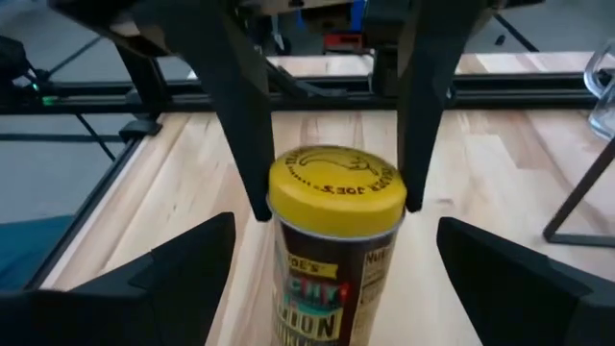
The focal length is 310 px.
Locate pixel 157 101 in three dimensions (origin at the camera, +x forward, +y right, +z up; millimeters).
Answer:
(489, -241, 118)

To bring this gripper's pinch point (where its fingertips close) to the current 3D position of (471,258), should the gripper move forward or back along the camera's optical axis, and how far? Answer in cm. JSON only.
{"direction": "back", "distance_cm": 2.2}

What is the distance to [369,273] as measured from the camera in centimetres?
10.5

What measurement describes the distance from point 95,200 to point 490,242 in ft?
1.380

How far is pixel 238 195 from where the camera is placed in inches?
14.32

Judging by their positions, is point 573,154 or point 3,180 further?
point 3,180

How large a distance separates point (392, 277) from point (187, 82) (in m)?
0.445

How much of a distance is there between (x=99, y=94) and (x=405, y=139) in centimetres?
59.3

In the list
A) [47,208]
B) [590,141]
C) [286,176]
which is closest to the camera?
[286,176]

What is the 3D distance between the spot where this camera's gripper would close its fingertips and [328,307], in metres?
0.028

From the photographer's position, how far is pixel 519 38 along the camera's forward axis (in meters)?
2.430

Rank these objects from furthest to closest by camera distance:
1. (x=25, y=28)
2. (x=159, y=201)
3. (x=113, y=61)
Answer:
(x=25, y=28) → (x=113, y=61) → (x=159, y=201)

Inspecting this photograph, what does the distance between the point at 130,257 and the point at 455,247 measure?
1.050ft

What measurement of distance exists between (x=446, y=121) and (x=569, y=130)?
15.8 centimetres

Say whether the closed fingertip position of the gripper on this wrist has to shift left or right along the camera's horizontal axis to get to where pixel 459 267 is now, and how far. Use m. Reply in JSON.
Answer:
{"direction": "right", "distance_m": 0.035}

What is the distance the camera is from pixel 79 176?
1.543 meters

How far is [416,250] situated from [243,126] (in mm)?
248

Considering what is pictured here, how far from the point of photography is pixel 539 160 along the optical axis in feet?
1.232

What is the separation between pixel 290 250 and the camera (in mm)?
104

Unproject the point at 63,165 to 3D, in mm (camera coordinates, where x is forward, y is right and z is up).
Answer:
(1611, -1285, 54)

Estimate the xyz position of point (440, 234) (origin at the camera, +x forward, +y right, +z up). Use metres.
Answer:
(0.106, 0.045, -0.020)

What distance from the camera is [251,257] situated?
305mm

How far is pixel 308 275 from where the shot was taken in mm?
105

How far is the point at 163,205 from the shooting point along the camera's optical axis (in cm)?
35.9

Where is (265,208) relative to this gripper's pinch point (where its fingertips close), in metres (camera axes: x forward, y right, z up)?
(0.003, -0.026, 0.007)

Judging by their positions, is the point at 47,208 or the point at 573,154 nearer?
the point at 573,154

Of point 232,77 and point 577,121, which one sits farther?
point 577,121
